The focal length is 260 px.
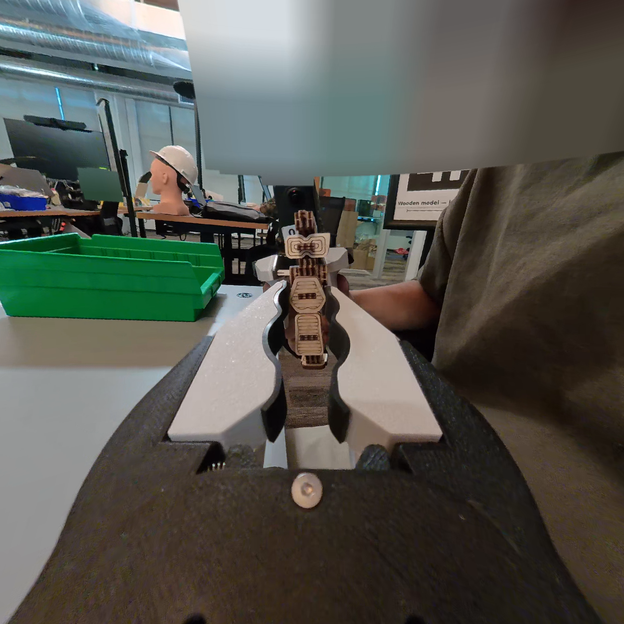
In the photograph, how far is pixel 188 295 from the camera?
1.349 ft

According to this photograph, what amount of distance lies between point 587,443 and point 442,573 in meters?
0.171

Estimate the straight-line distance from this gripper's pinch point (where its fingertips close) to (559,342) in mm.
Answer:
155

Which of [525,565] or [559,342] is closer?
[525,565]

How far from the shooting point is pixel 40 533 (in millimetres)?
153

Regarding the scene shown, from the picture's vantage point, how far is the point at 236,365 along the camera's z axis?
0.083 m

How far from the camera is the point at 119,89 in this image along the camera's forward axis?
487.7 cm

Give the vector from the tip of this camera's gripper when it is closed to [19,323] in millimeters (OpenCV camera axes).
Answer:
(-418, 31, 222)

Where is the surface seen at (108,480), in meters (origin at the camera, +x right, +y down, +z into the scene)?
(-0.043, 0.035, 0.055)

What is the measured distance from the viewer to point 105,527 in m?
0.048

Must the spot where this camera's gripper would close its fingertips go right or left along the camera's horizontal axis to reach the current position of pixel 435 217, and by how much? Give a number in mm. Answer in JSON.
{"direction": "right", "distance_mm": 291}

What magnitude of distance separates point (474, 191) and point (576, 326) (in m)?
0.162

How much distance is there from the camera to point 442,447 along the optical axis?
6.2 centimetres

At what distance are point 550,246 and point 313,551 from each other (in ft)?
0.728

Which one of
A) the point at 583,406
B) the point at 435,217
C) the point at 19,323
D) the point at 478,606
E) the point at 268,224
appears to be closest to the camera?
the point at 478,606

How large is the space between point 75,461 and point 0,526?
1.73 inches

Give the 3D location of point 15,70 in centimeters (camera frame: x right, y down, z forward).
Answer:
(-506.9, -413.6, 447.5)

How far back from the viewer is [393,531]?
45 millimetres

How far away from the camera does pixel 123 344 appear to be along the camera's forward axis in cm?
35.2

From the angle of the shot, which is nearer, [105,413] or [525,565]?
[525,565]

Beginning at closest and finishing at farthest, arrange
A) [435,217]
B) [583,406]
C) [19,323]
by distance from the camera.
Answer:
[583,406], [19,323], [435,217]

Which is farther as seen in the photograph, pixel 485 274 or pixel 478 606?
pixel 485 274

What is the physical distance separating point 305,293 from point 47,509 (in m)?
0.211

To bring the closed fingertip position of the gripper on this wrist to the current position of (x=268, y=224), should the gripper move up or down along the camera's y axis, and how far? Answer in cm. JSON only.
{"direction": "up", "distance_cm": 55.5}

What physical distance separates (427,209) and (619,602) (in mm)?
648

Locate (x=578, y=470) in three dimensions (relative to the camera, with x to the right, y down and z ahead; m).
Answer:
(0.146, 0.087, 0.143)

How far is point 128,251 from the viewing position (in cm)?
55.0
